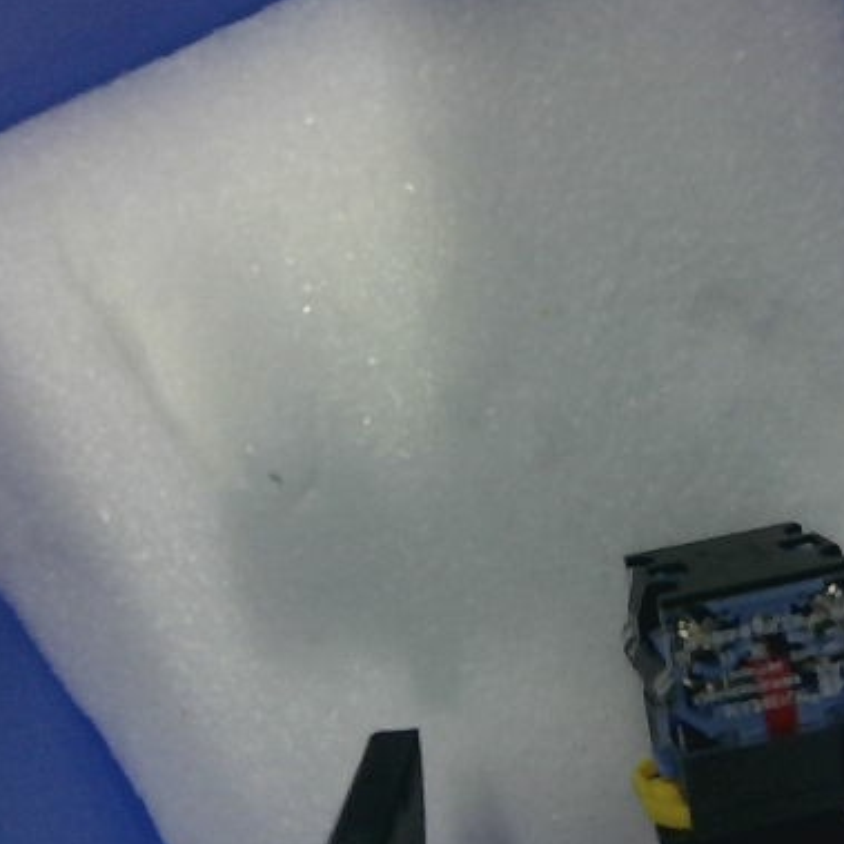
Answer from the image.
Find the gripper-frame vertical offset from the pointing axis to the white foam located at (511, 263). [cm] Return JSON. Use signs: + is up.
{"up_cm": 8.0}

Compute the lateral displacement of the white foam located at (511, 263) from the center of the fingertips. [cm] Return JSON. Positive means left.
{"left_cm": 2.1}

How far should the end effector advance along its axis to be level with the white foam located at (511, 263) in cm? Return JSON.
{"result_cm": 2.6}

